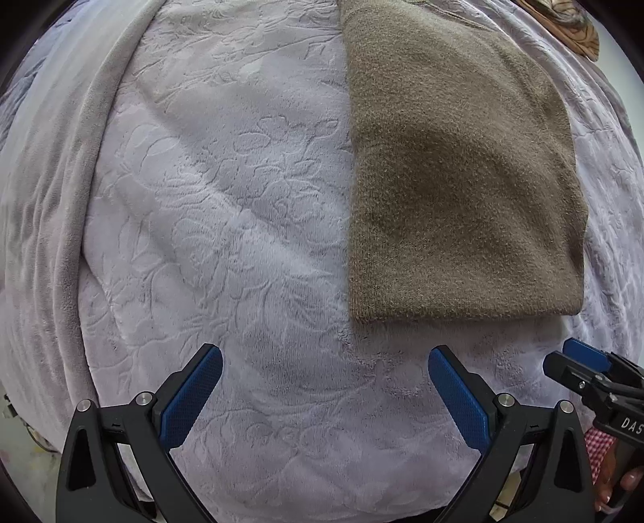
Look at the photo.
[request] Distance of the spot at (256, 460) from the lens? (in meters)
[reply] 0.207
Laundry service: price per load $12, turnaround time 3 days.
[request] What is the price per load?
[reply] $12 per load
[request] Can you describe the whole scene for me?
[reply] A pale blanket with a raised floral pattern covers most of the view, and a folded olive-brown fabric item rests on it toward the upper right. Your black gripper jaws with blue pads reach in from the bottom. At the lower right, part of another similar gripper is visible next to a person's fingers.
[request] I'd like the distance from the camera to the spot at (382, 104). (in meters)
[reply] 0.164
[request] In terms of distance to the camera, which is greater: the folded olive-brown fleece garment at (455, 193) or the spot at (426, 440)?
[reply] spot at (426, 440)
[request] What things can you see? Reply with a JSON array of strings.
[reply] ["folded olive-brown fabric item", "white blanket with an embossed floral pattern", "black gripper jaws with blue pads", "another black gripper with a blue pad", "part of a person's hand", "tan fabric at the top right edge"]
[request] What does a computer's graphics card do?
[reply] It processes and produces the images shown on the display.
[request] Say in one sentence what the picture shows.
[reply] A folded olive-brown piece of fabric lies on a pale, floral-embossed blanket, with black and blue gripper jaws in the foreground.
